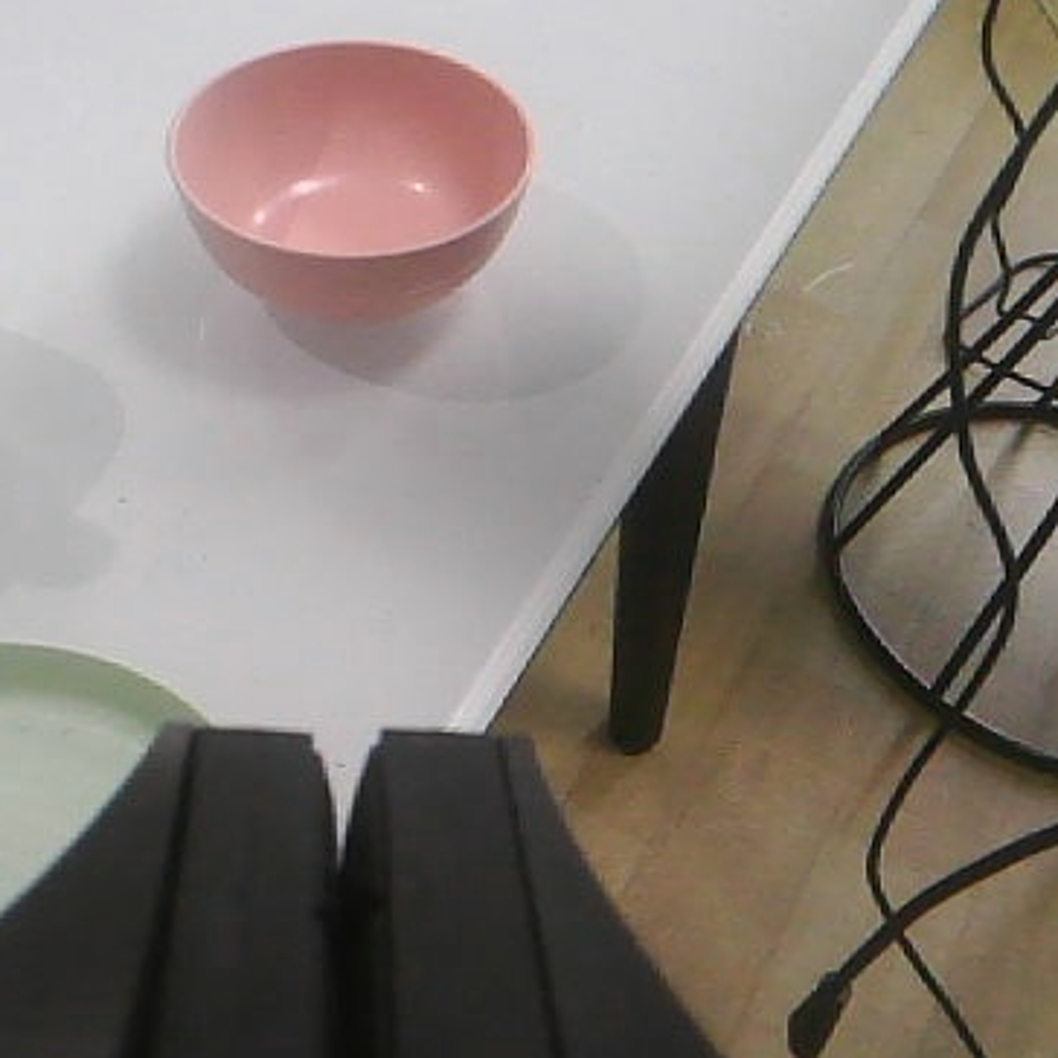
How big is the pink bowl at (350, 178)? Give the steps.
Physical span ≈ 12.9 cm
Edge pixels: (175, 181), (527, 181)
Apparent span = 527 - 175 = 352 px
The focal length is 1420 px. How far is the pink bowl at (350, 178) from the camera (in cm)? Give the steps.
Depth = focal length · physical span / apparent span = 1420 · 12.9 / 352 = 52.0 cm
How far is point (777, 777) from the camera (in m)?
1.347
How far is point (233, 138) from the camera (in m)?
0.571
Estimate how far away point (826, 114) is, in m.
0.633
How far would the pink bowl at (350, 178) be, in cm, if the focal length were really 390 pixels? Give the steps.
Depth = focal length · physical span / apparent span = 390 · 12.9 / 352 = 14.3 cm
